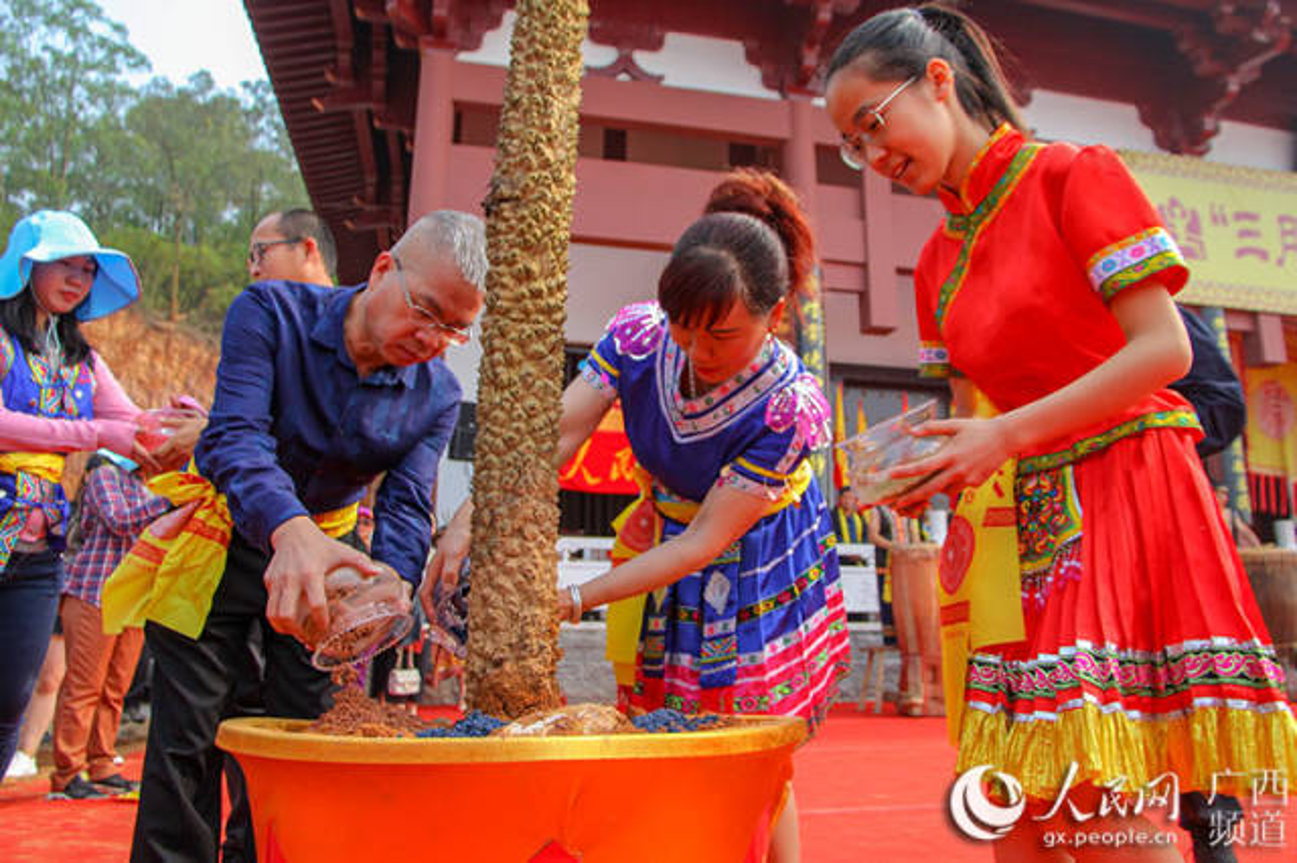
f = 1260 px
1. Farther one, the yellow cloth at <977, 580> or point <215, 543>?
Point <215, 543>.
2. From where this photo was taken, how far away is the clear glass cup at <888, 454>?
Approx. 173 centimeters.
3. How far is the clear glass cup at <888, 454> from the yellow cloth at <977, 580>?
Approx. 28 centimeters.
4. Estimate how far from the lens the red and gold dress at <1093, 497> is.
Approx. 180 centimeters.
5. I'd like the distance from the camera to point <977, 564>.
Approx. 188 centimeters.
6. Quick one: depth of point <1099, 681>?
Approx. 169 centimeters.
